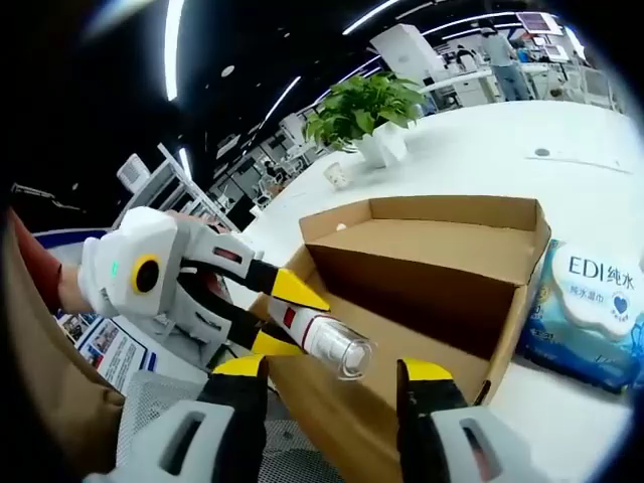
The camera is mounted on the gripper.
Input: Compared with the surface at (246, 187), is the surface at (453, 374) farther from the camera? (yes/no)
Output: No.
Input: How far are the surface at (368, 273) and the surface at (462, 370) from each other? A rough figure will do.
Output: 14 centimeters.
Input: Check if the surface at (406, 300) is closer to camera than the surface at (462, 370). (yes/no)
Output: No.
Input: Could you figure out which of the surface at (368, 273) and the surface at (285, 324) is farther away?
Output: The surface at (368, 273).
